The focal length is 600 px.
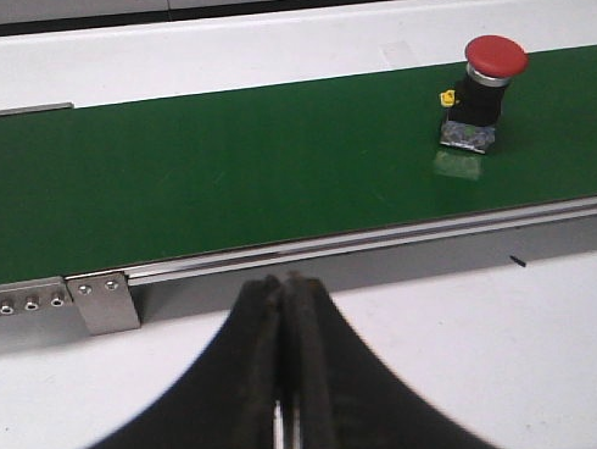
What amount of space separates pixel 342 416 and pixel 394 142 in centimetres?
36.5

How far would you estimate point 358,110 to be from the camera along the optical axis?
44.5cm

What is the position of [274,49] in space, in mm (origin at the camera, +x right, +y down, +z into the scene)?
(-24, -178, 597)

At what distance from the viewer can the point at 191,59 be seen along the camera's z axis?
0.584 meters

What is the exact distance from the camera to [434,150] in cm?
42.0

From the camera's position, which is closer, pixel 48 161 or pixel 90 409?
pixel 90 409

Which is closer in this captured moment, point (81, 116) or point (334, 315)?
point (334, 315)

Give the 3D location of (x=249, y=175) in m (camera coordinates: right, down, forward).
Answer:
(-0.034, -0.034, 0.403)

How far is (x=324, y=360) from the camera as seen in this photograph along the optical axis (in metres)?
0.087

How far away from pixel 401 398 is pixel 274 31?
1.913 ft

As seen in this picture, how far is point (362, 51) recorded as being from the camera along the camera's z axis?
59.8 cm

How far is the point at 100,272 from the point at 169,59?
0.981 feet

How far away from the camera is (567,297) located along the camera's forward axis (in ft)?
1.425

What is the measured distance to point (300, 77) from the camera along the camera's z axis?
573 millimetres

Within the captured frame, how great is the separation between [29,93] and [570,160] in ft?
1.519

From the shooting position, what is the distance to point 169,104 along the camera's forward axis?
1.454 ft

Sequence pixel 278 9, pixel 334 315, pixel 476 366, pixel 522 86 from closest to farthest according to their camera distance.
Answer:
1. pixel 334 315
2. pixel 476 366
3. pixel 522 86
4. pixel 278 9

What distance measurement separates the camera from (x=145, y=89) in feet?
1.823

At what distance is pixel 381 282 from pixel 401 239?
57mm

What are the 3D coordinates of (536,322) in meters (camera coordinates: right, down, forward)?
(0.162, 0.066, 0.422)

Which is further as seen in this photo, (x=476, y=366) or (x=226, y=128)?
(x=226, y=128)

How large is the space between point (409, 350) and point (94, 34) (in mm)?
443

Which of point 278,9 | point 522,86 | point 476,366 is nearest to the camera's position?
point 476,366
